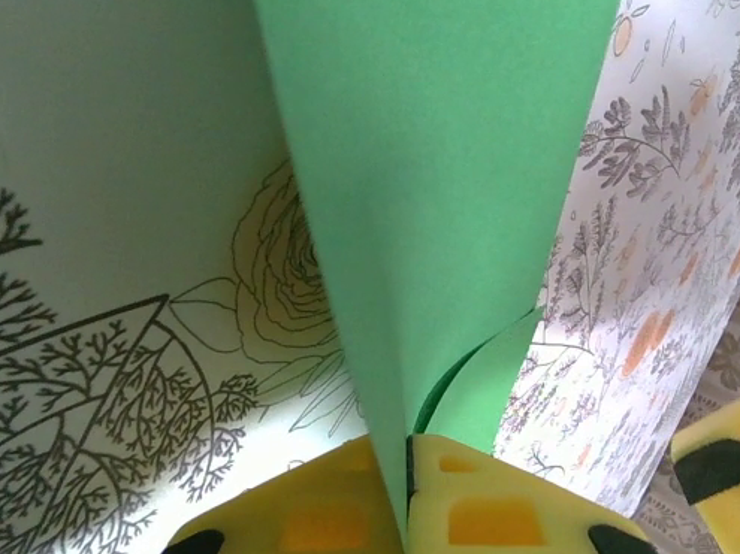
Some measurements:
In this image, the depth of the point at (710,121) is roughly 23.2 centimetres.
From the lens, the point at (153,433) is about 8.4 centimetres away.
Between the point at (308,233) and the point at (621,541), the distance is 5.7 centimetres.
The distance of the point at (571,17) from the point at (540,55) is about 1.1 centimetres.
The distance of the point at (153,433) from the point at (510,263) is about 7.8 centimetres.
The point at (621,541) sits 6.0 centimetres from the camera.
